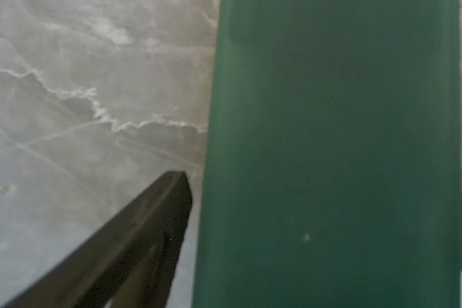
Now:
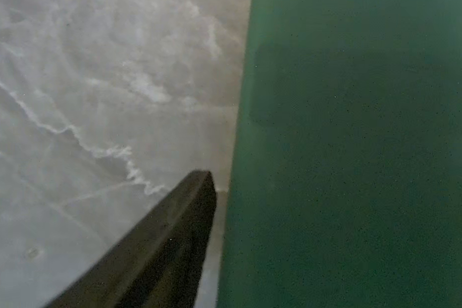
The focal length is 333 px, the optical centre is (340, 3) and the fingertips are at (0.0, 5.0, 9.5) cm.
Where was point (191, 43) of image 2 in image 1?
out of view
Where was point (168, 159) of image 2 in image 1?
[133, 98]
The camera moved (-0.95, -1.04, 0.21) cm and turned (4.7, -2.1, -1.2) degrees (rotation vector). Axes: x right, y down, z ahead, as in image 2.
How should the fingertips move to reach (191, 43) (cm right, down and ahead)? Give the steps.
In image 1: out of view, so can't triangulate
Depth by eye ≈ 11.8 cm
Right of the camera = (x − centre x) × depth / focal length = (191 − 340) × 11.8 / 333 = -5.3 cm
Down from the camera = (y − centre y) × depth / focal length = (43 − 3) × 11.8 / 333 = 1.4 cm
Offset = (right, down, depth) − fingertips = (-5.3, 1.4, 11.8) − (0.0, 5.0, 9.5) = (-5.3, -3.6, 2.3) cm
Would the fingertips close on that exact spot? no
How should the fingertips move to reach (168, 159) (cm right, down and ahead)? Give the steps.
In image 1: (133, 98)
Lens distortion: small, but non-square pixels can throw off triangulation
Depth by eye ≈ 11.0 cm
Right of the camera ≈ -5.7 cm
Down from the camera ≈ 4.9 cm
Offset = (right, down, depth) − fingertips = (-5.7, 4.9, 11.0) − (0.0, 5.0, 9.5) = (-5.7, -0.1, 1.5) cm
Would the fingertips close on that exact spot? no
